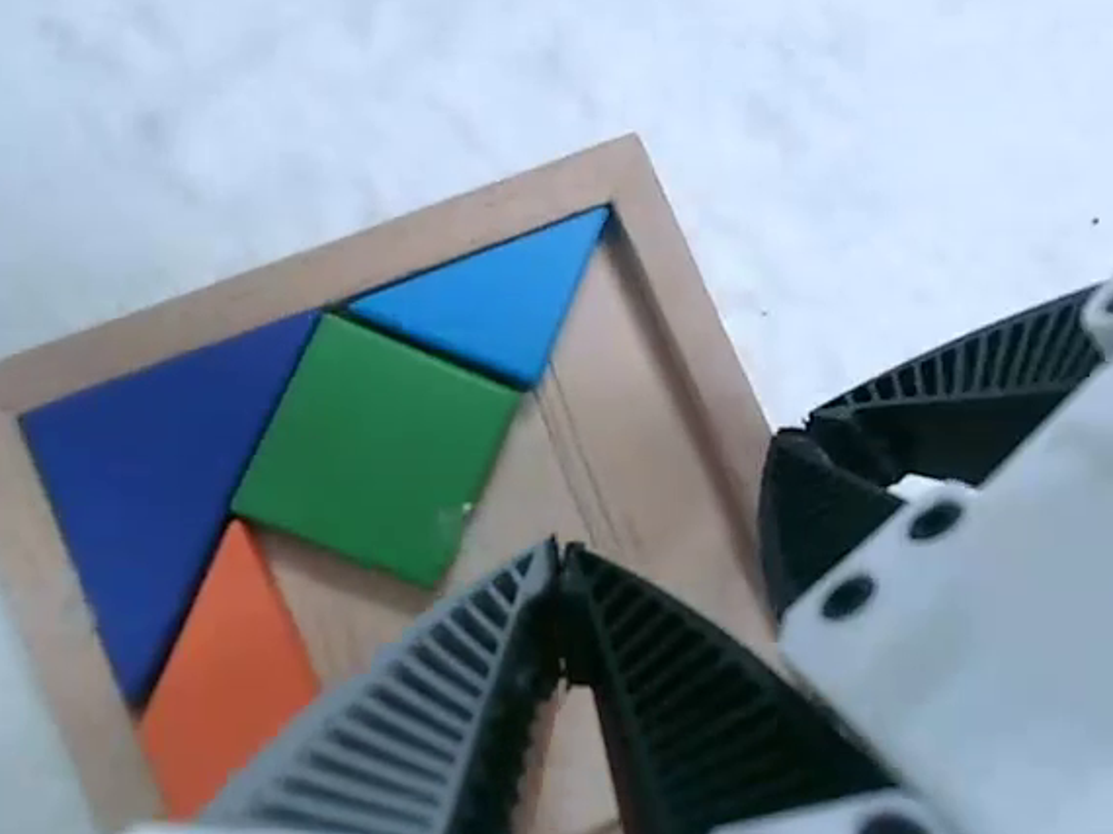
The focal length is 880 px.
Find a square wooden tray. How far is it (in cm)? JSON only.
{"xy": [680, 293], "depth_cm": 17.1}
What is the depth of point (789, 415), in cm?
17.1
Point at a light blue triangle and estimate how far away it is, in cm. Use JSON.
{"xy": [494, 293], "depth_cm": 16.0}
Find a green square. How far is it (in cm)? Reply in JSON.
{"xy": [377, 444], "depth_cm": 15.2}
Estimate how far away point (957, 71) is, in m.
0.187
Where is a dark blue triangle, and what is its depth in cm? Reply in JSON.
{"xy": [143, 471], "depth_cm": 15.0}
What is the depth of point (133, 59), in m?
0.164
